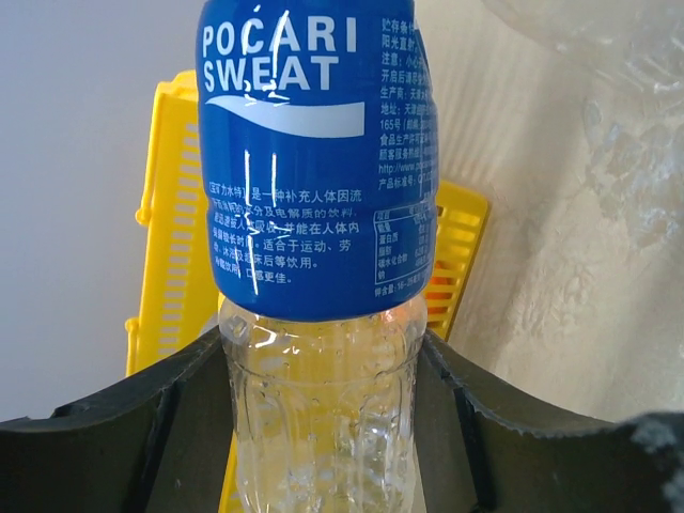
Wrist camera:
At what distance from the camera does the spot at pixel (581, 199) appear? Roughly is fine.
31 cm
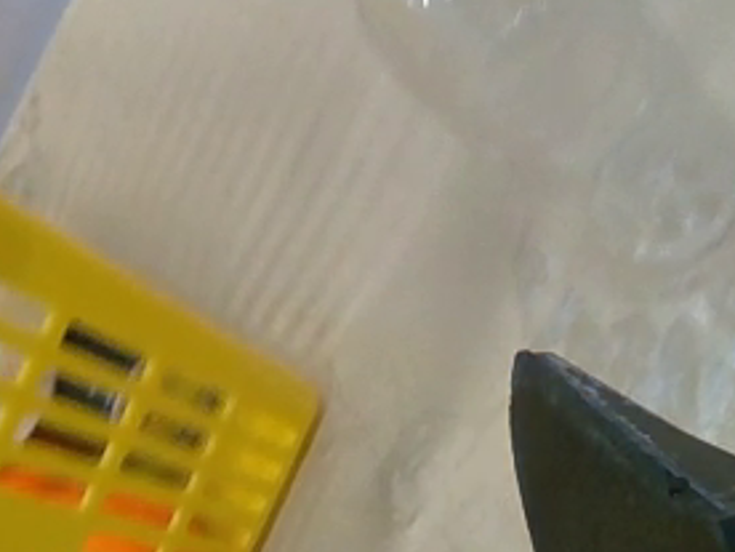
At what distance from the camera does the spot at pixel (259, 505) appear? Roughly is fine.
42 cm
